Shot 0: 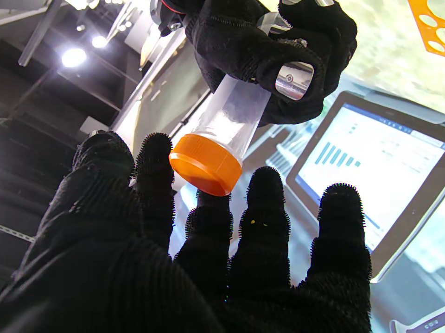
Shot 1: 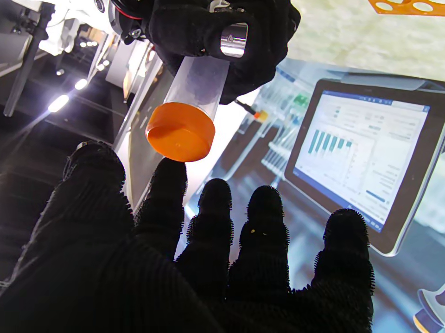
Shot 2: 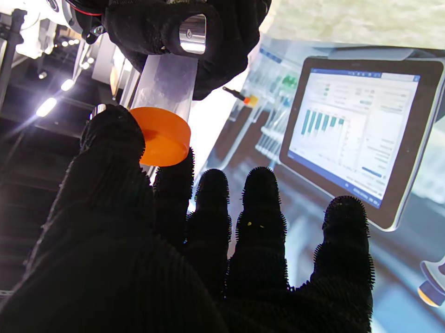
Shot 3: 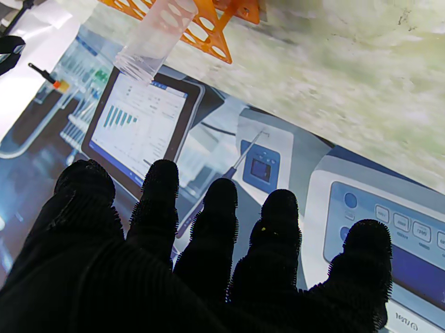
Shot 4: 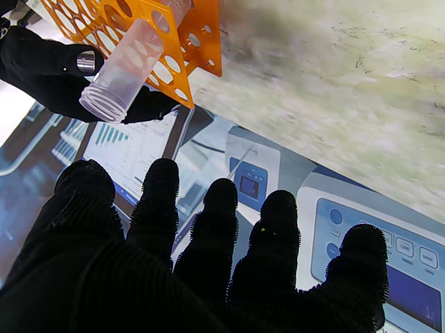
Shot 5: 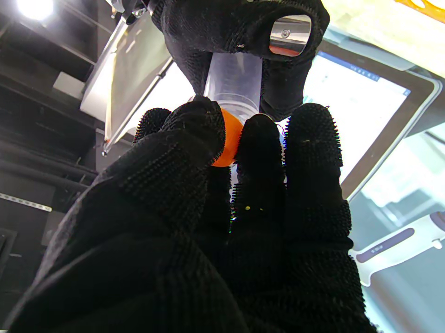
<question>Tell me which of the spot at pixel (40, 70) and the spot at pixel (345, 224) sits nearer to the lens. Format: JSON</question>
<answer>{"result": "spot at pixel (345, 224)"}</answer>
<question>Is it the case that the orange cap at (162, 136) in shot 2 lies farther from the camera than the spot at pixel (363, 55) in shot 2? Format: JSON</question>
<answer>{"result": false}</answer>
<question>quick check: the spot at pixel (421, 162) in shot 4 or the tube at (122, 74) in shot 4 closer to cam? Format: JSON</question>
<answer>{"result": "tube at (122, 74) in shot 4"}</answer>
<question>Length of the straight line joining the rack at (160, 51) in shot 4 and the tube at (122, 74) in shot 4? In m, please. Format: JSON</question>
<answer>{"result_m": 0.04}</answer>
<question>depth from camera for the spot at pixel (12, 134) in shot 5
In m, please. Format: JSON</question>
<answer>{"result_m": 2.95}</answer>
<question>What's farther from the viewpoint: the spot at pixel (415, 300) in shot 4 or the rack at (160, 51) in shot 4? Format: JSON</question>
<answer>{"result": "spot at pixel (415, 300) in shot 4"}</answer>
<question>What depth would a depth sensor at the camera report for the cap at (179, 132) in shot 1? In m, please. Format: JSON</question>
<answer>{"result_m": 0.11}</answer>
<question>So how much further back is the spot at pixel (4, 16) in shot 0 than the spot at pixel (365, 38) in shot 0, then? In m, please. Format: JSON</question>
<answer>{"result_m": 3.17}</answer>
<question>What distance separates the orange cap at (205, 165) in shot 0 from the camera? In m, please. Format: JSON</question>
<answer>{"result_m": 0.12}</answer>
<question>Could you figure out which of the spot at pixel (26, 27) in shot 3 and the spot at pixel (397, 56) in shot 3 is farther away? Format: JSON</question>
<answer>{"result": "spot at pixel (26, 27) in shot 3"}</answer>
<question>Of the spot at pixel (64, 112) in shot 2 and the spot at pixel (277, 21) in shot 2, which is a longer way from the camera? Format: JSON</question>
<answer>{"result": "spot at pixel (64, 112) in shot 2"}</answer>
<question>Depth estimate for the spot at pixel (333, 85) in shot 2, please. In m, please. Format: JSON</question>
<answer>{"result_m": 0.79}</answer>
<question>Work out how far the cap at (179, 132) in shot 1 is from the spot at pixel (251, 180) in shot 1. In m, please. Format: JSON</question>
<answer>{"result_m": 0.89}</answer>
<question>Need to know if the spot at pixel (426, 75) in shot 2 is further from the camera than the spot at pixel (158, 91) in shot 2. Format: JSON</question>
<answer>{"result": true}</answer>
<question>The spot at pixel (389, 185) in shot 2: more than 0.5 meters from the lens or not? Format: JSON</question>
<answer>{"result": true}</answer>
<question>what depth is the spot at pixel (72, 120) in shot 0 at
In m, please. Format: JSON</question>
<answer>{"result_m": 4.21}</answer>
